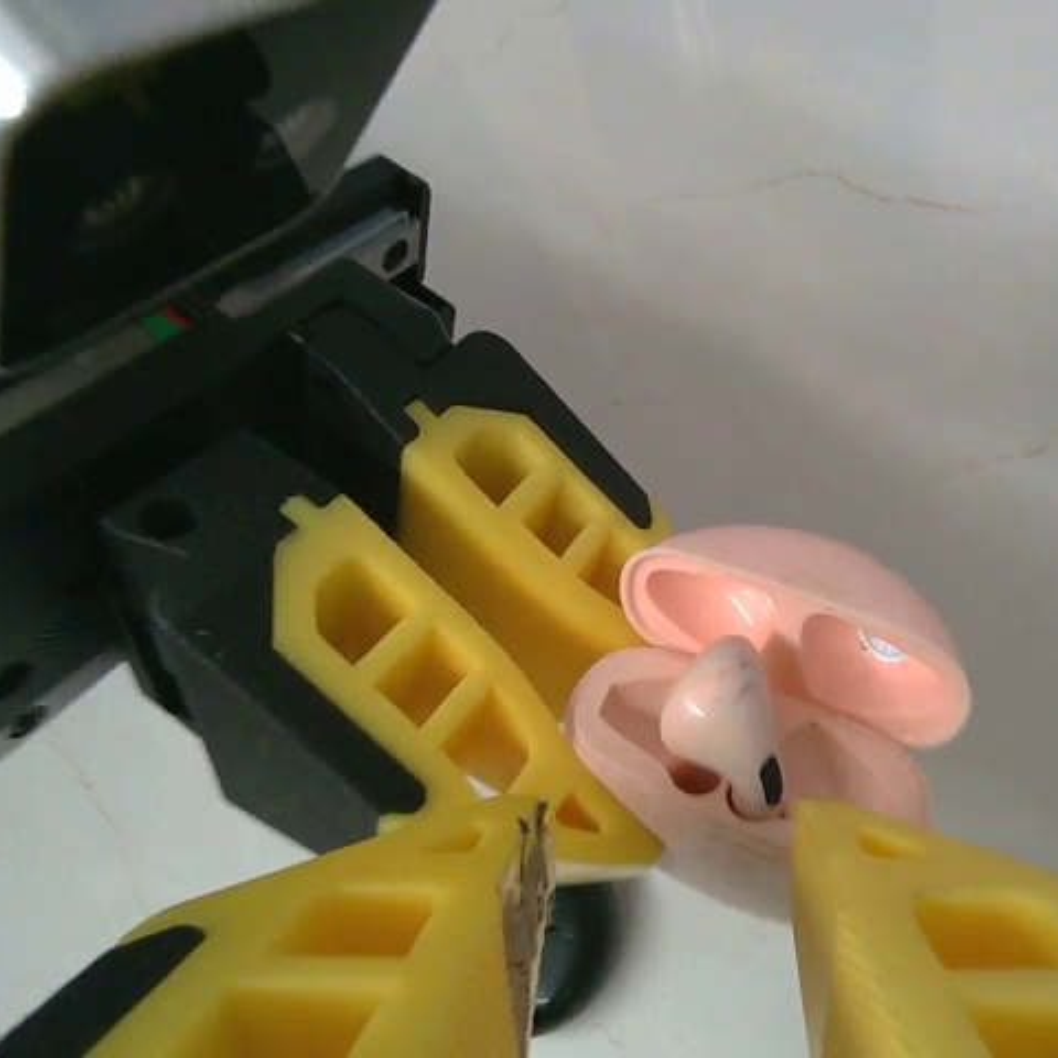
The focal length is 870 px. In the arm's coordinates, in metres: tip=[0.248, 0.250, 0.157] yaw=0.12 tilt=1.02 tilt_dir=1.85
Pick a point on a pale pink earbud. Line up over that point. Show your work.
Pale pink earbud: pixel (717, 715)
Spot straight below the gripper: (702, 866)
Offset right in the image ≈ 0.005 m
Offset up in the image ≈ 0.015 m
Image right, in the arm's axes = (cos(yaw), sin(yaw)) = (cos(0.12), sin(0.12)) = (0.993, 0.120)
Image up, in the arm's axes = (-sin(yaw), cos(yaw)) = (-0.120, 0.993)
Move = offset right · image right + offset up · image up = 0.005 · (0.993, 0.120) + 0.015 · (-0.120, 0.993) = (0.003, 0.015) m
New position = tip + move = (0.248, 0.250) + (0.003, 0.015) = (0.251, 0.265) m
Distance to move = √(0.003² + 0.015²) = 0.015 m
Lined up already (within 0.02 m)? 0.015 < 0.02, so yes
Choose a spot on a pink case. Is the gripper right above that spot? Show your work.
Pink case: pixel (869, 684)
Spot straight below the gripper: (702, 866)
Offset right in the image ≈ 0.023 m
Offset up in the image ≈ 0.020 m
Image right, in the arm's axes = (cos(yaw), sin(yaw)) = (cos(0.12), sin(0.12)) = (0.993, 0.120)
Image up, in the arm's axes = (-sin(yaw), cos(yaw)) = (-0.120, 0.993)
Move = offset right · image right + offset up · image up = 0.023 · (0.993, 0.120) + 0.020 · (-0.120, 0.993) = (0.020, 0.023) m
New position = tip + move = (0.248, 0.250) + (0.020, 0.023) = (0.268, 0.273) m
Distance to move = √(0.020² + 0.023²) = 0.030 m
Lined up (within 0.02 m)? 0.030 ≥ 0.02, so no
